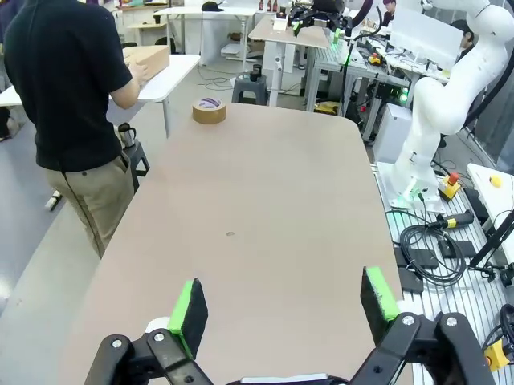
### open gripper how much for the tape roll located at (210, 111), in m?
0.105 m

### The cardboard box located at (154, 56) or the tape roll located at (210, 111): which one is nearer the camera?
the tape roll

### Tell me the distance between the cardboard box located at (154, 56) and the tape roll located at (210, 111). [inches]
22.9 in

